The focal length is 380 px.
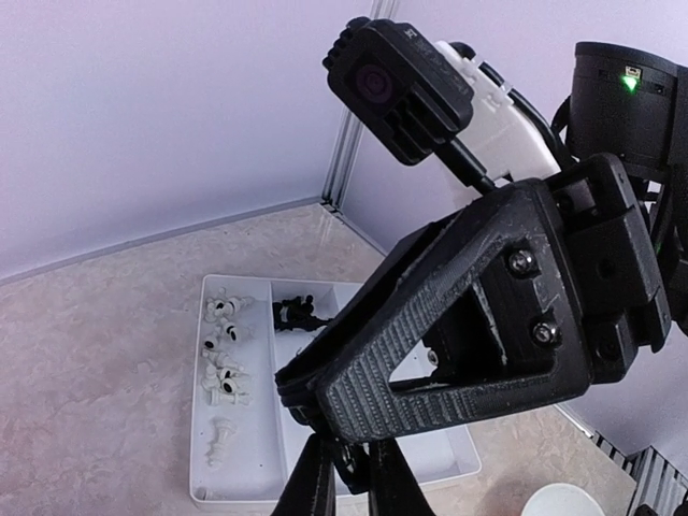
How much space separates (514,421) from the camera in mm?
407

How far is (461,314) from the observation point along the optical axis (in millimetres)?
111

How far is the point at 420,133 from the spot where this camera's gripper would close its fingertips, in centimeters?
10.0

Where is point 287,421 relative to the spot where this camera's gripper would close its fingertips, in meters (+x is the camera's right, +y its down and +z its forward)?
(-0.058, 0.110, 0.253)

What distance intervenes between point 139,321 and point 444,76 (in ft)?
1.35

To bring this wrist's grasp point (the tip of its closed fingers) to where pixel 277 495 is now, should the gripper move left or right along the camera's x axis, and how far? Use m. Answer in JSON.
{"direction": "left", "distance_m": 0.060}

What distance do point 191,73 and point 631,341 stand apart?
1.710ft

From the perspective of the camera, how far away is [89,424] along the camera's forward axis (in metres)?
0.28

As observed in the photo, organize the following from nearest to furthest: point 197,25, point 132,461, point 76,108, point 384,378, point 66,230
point 384,378 → point 132,461 → point 76,108 → point 197,25 → point 66,230

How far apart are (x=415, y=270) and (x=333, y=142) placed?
0.64 meters

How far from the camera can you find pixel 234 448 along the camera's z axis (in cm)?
31.0

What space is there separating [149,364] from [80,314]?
0.390 ft

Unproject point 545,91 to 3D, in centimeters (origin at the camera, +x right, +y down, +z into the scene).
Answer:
(26.6, -22.1, 42.3)

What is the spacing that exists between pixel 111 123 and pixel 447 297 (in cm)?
47.9

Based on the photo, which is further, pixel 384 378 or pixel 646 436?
pixel 646 436

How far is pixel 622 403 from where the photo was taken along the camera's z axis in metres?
0.43

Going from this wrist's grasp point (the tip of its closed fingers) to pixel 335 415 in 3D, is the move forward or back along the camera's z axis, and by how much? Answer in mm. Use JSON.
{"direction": "back", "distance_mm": 21}

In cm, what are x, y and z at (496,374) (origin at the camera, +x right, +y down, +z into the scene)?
(4.2, 3.3, 9.8)

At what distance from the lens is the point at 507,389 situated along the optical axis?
85mm

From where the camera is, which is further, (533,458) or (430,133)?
(533,458)

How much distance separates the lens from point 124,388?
323 millimetres

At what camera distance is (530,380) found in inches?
3.41

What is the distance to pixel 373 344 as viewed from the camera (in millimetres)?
77

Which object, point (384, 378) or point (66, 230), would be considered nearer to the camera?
point (384, 378)

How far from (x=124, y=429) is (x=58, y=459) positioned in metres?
0.07

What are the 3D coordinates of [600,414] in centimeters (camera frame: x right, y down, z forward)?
(39.3, 24.0, 46.0)

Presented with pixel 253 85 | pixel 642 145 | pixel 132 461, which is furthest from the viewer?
pixel 253 85
